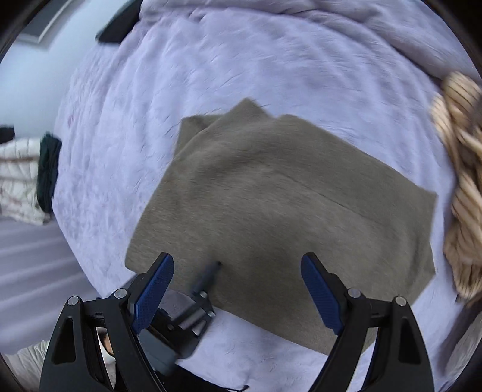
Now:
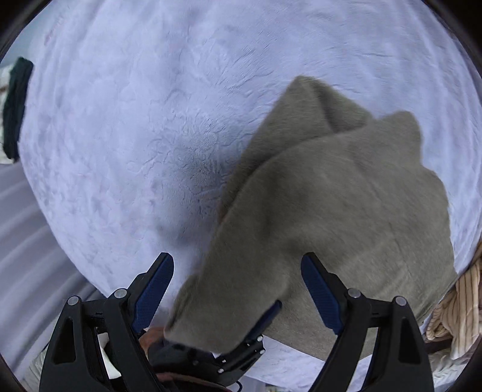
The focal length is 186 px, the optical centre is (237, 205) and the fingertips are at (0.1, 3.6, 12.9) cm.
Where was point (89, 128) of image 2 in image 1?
[107, 174]
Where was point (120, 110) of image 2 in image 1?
[122, 161]
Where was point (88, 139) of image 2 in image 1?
[106, 181]
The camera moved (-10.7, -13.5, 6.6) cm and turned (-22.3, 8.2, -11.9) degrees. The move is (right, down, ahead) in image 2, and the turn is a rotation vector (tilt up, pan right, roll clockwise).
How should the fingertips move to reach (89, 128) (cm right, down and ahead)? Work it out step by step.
Match in image 1: (107, 174)
Lens distortion: too large to triangulate
Estimated depth ≈ 14.4 cm
Right of the camera ≈ -16.5 cm
Down from the camera ≈ -8.5 cm
From the fingertips = (right, down, depth) − fingertips = (-16.5, -8.5, 14.4) − (0.1, 3.6, 12.9) = (-16.6, -12.1, 1.5) cm
Between the fingers? no
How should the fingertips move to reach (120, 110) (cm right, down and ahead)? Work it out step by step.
Match in image 1: (122, 161)
Lens distortion: too large to triangulate
Estimated depth ≈ 13.2 cm
Right of the camera ≈ -11.1 cm
Down from the camera ≈ -8.9 cm
From the fingertips = (right, down, depth) − fingertips = (-11.1, -8.9, 13.2) − (0.1, 3.6, 12.9) = (-11.2, -12.5, 0.3) cm
Between the fingers? no
